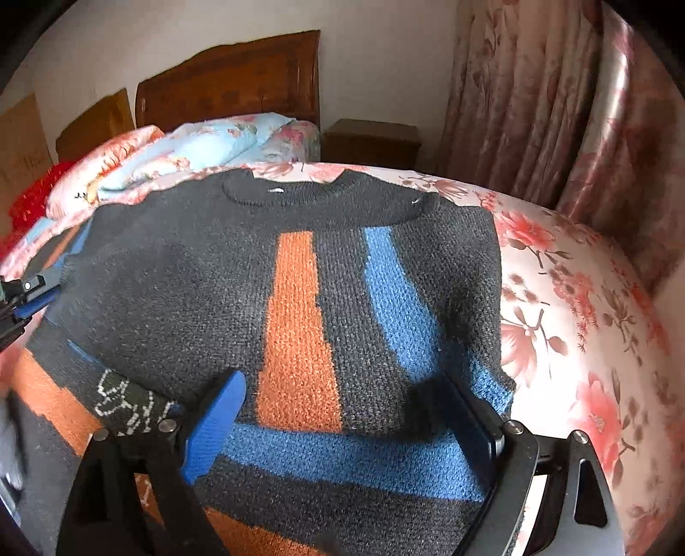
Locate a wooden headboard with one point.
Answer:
[231,81]

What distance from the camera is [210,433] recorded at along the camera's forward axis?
73 mm

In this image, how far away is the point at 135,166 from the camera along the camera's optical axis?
662 millimetres

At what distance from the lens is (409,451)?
0.102m

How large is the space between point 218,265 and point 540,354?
22.7 cm

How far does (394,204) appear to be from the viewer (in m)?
0.222

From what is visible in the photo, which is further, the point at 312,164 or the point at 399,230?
the point at 312,164

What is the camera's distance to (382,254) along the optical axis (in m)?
0.168

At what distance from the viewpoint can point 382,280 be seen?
0.150 metres

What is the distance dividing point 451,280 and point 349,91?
1.591 metres

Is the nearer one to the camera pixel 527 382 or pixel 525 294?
pixel 527 382

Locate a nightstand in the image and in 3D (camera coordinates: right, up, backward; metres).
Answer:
(372, 141), at (0.158, 0.777, -1.137)

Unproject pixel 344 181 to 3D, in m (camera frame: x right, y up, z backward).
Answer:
(0.004, 0.114, -0.239)

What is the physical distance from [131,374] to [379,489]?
152 millimetres

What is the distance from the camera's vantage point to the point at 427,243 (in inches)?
6.73

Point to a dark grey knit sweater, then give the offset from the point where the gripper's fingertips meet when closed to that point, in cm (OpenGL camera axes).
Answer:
[299, 265], offset (-2.6, 5.6, -3.0)

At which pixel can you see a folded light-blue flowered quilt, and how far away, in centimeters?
[205, 145], 73.3 centimeters

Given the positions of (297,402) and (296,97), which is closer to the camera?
(297,402)

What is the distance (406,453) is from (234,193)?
26.6cm

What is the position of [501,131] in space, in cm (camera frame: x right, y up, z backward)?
(45.8, 47.6, -53.4)

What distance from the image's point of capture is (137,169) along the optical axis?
0.611m

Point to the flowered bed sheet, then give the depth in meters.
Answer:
(556,299), 0.171 meters
